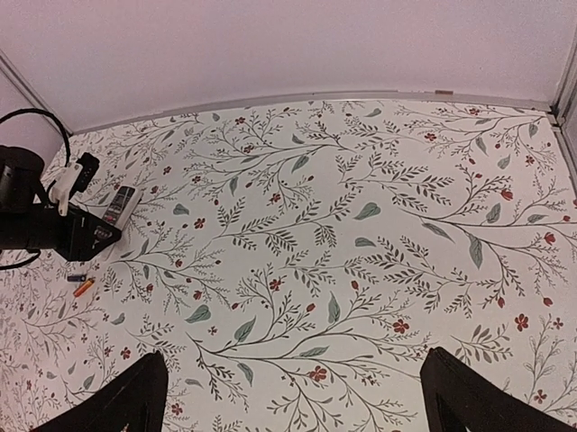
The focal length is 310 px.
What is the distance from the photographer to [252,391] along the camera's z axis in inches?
10.65

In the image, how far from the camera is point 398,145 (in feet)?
1.245

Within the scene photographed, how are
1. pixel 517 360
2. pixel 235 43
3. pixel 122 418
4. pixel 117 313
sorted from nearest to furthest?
pixel 122 418 < pixel 517 360 < pixel 117 313 < pixel 235 43

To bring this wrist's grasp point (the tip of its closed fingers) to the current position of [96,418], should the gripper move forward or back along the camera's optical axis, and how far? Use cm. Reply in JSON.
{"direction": "back", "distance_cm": 4.0}

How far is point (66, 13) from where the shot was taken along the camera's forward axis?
1.299 ft

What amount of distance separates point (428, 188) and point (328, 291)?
0.546 ft

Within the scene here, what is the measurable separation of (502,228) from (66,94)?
927 mm

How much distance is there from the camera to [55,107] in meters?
0.653

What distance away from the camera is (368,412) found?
23.4 cm

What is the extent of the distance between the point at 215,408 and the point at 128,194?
351mm

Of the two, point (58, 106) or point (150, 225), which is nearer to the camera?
point (150, 225)

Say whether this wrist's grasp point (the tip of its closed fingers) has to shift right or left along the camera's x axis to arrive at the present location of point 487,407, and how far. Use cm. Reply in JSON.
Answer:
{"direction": "right", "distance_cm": 4.8}

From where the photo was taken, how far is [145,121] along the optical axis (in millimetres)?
591

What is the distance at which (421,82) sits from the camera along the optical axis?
16.86 inches

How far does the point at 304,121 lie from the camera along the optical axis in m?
0.448

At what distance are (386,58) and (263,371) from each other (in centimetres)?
44.8

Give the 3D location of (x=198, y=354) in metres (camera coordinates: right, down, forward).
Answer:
(-0.100, 0.153, 0.305)

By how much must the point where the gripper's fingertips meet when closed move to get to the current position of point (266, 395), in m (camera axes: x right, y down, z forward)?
(-0.024, 0.125, 0.173)

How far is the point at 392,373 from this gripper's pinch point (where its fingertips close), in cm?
20.3

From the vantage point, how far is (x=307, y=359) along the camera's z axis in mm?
276

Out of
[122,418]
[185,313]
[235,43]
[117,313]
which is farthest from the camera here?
[235,43]

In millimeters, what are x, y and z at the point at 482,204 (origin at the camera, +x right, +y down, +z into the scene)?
(220, -11, 305)

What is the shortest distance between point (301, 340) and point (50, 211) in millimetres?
349

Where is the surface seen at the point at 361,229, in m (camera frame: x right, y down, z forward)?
(0.078, 0.017, 0.333)

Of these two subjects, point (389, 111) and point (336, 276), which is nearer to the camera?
point (336, 276)

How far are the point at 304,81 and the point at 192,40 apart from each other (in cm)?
20.5

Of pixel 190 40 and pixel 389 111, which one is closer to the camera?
pixel 389 111
